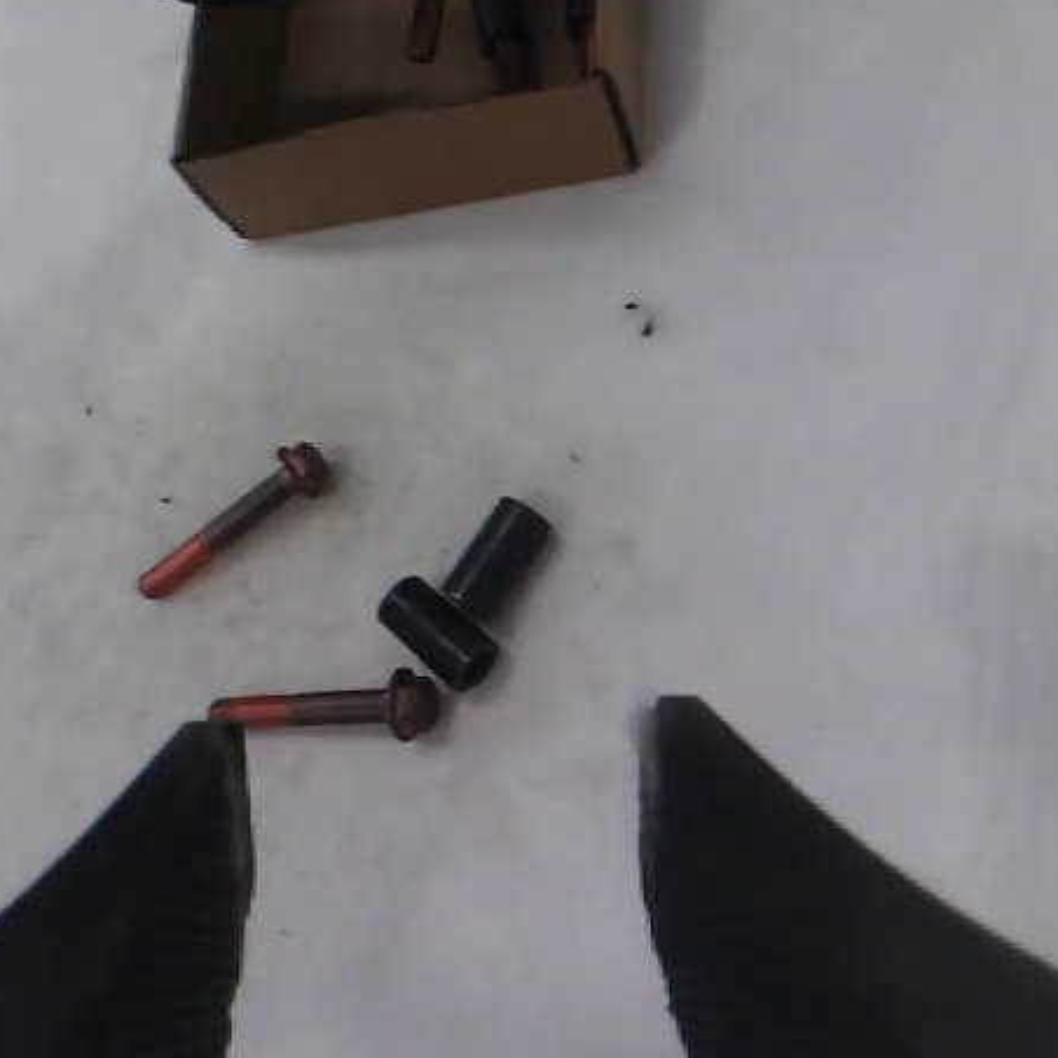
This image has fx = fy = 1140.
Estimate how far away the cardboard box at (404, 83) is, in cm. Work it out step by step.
Physical size ~ 15.5 cm
Opposite edges: (179, 124), (640, 42)
Size in the image = sqrt((640 - 179)**2 + (124 - 42)**2) = 468 px
Depth = focal length * physical size / size in the image = 1140 * 15.5 / 468 = 37.8 cm
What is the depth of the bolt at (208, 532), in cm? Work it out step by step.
Physical size ~ 7.3 cm
Opposite edges: (141, 578), (322, 456)
Size in the image = sqrt((322 - 141)**2 + (578 - 456)**2) = 218 px
Depth = focal length * physical size / size in the image = 1140 * 7.3 / 218 = 38.2 cm
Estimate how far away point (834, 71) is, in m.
0.360
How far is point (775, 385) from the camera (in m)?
0.330
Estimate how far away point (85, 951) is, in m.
0.078
